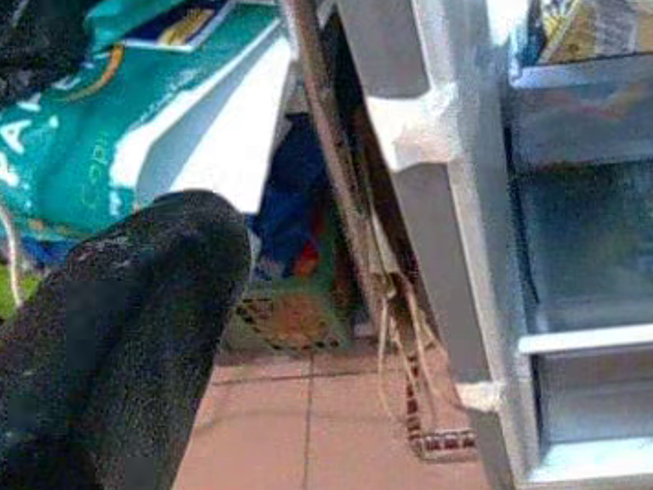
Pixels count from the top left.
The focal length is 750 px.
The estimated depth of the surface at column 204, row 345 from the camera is 0.092 meters.
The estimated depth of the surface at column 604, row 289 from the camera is 0.462 meters.
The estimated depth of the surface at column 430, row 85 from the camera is 0.249 meters.
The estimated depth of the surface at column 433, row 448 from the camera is 0.792 meters.
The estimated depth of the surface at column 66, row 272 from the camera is 0.075 meters.
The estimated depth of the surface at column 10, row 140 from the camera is 0.517 meters.
